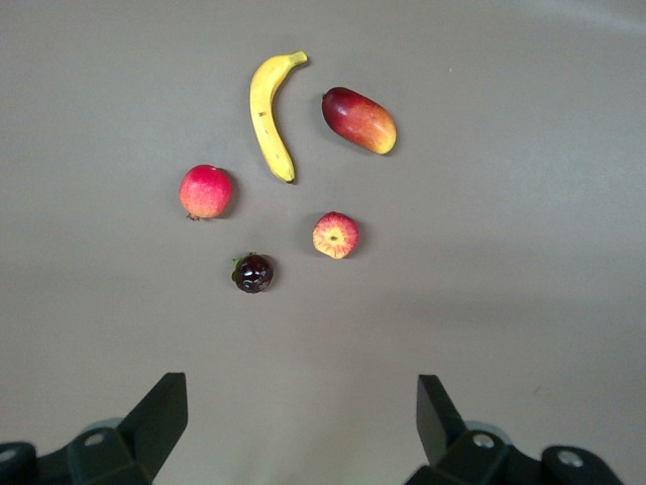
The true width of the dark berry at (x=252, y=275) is 6.2 cm.
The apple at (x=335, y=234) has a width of 6.3 cm.
